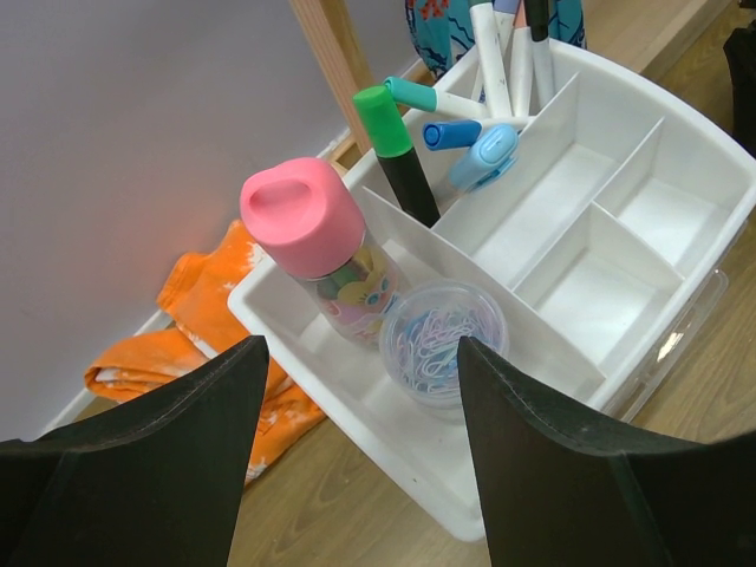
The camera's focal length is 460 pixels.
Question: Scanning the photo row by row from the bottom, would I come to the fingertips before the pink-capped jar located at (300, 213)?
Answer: Yep

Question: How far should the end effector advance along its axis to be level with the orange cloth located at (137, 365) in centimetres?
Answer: 16.7 cm

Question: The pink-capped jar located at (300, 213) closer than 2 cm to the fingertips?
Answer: Nope

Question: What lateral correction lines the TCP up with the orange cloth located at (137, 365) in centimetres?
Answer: 24.9 cm left

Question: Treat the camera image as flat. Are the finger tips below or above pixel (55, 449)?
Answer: Above

